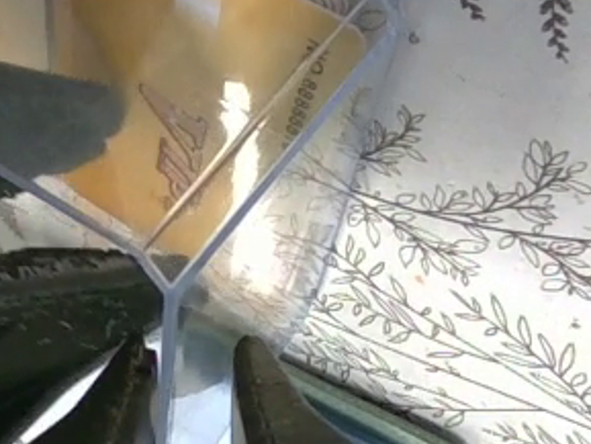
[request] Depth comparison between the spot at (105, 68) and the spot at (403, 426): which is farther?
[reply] spot at (403, 426)
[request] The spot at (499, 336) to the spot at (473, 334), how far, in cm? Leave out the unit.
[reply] 0.6
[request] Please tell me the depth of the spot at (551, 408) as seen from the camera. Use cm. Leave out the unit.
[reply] 18.0
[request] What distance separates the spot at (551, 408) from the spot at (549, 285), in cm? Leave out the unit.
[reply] 3.5
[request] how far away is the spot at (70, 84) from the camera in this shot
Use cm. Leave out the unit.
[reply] 16.9
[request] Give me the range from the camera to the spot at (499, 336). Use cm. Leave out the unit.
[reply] 17.5
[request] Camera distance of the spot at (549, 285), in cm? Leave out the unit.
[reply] 15.8
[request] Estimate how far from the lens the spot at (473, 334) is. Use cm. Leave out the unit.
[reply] 17.8
